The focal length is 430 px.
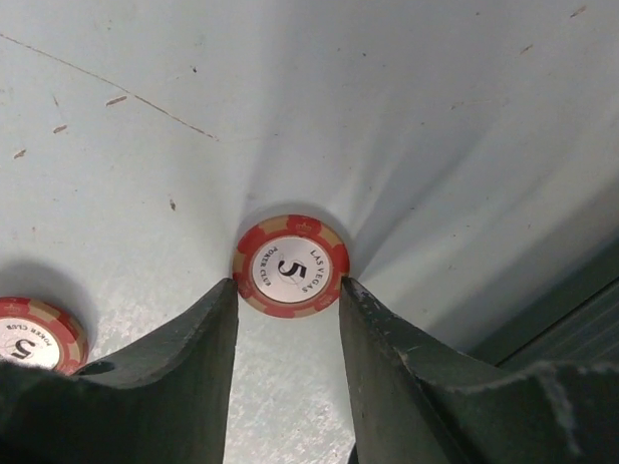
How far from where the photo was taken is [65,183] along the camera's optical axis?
0.13 m

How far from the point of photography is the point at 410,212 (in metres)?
0.14

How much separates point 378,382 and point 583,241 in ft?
0.36

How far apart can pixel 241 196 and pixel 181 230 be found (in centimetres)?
2.3

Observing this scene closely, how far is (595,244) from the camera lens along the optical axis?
0.504ft

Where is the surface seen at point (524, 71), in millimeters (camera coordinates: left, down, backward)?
(-61, -46, -125)

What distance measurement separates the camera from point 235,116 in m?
0.12

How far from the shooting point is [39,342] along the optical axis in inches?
5.66

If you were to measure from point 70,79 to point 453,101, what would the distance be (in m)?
0.11

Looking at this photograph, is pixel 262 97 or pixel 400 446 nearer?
pixel 400 446

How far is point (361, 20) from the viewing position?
116mm

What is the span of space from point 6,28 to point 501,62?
13.5 centimetres

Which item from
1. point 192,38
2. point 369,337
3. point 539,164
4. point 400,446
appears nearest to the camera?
point 400,446

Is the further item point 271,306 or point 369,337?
point 271,306

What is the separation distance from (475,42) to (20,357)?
178mm

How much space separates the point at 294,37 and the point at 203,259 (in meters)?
0.07

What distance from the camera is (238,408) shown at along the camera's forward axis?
0.585 ft

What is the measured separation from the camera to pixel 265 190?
13.6cm

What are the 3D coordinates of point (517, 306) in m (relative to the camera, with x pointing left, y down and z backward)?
(-0.077, 0.028, -0.163)

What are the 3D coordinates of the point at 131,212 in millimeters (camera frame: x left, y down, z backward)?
(57, -6, -135)

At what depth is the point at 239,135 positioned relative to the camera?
12.7 centimetres

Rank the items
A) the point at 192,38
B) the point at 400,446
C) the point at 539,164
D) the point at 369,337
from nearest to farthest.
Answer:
the point at 400,446 → the point at 369,337 → the point at 192,38 → the point at 539,164

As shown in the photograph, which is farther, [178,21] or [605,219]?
[605,219]
